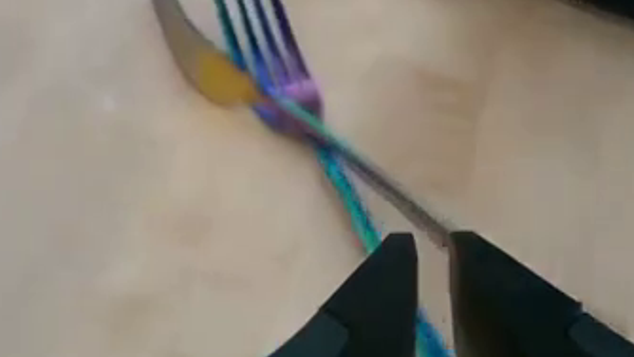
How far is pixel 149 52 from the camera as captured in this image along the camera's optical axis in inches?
8.64

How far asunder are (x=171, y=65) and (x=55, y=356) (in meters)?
0.10

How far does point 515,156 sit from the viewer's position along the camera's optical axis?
21.7cm

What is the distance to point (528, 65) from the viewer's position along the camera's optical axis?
241mm

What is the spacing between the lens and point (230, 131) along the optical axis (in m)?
0.21

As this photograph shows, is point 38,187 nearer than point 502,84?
Yes

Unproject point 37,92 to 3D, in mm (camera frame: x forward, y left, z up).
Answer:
(206, 89, 28)

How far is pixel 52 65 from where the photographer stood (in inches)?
8.35

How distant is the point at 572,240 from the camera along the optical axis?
0.20 m

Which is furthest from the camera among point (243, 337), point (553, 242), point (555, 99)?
point (555, 99)

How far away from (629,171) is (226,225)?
0.15 meters

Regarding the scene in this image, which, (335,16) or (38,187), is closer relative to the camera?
(38,187)

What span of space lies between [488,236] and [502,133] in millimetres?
44

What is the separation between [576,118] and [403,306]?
0.601ft

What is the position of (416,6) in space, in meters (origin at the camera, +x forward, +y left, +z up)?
(0.248, -0.041, 0.071)

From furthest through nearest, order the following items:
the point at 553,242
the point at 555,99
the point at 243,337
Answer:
the point at 555,99 > the point at 553,242 > the point at 243,337

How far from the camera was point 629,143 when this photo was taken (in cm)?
22.7

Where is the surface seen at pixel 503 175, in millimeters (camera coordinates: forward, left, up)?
(213, -66, 1)

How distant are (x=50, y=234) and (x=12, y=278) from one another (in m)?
0.01

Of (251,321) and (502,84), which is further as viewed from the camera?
(502,84)

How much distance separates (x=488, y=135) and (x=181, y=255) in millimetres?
114

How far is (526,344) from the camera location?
69 mm

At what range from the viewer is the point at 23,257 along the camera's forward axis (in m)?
0.18
